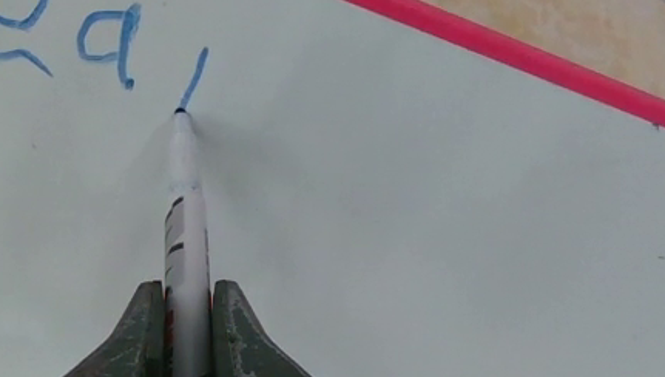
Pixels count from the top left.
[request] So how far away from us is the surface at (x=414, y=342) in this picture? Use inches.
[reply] 9.4 inches
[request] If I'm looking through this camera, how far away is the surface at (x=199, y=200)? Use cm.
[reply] 15.8 centimeters
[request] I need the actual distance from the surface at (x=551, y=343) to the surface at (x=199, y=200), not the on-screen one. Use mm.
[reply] 143 millimeters
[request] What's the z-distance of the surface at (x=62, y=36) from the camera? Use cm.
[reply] 15.9 centimeters
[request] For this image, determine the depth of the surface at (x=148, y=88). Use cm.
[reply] 17.1 centimeters
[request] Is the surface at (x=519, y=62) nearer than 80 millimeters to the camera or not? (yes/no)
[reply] no
